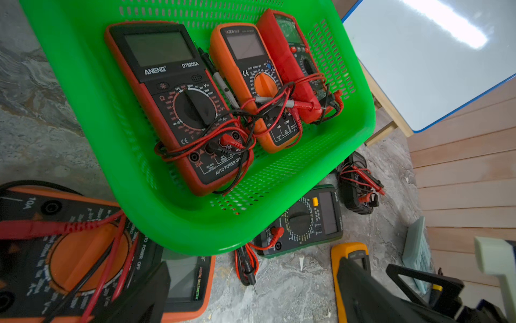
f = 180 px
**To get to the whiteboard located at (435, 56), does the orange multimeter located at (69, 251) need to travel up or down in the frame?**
up

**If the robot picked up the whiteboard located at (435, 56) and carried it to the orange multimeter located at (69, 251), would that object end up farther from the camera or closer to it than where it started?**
closer

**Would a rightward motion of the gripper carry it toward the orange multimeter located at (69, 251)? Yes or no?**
no

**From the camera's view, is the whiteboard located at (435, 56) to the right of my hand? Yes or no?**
yes

